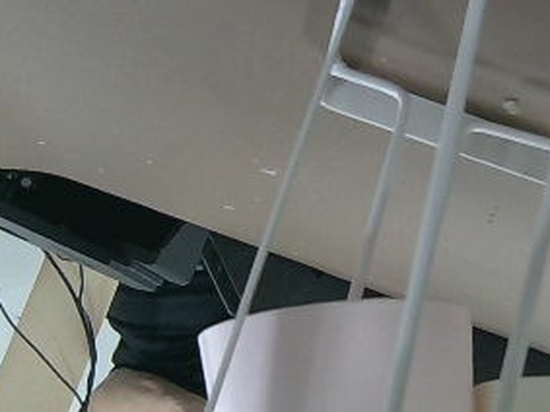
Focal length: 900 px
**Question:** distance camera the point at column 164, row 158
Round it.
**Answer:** 46 cm

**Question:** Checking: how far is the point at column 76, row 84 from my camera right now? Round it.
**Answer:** 40 cm

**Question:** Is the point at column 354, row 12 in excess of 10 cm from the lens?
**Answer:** Yep

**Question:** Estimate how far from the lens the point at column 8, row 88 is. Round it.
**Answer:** 44 cm

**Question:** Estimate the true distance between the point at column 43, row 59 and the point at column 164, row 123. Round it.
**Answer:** 6 cm

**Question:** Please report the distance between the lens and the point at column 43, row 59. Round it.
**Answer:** 38 cm

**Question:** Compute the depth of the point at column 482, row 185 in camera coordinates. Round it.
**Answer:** 34 cm

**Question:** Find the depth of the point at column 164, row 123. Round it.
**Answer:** 41 cm

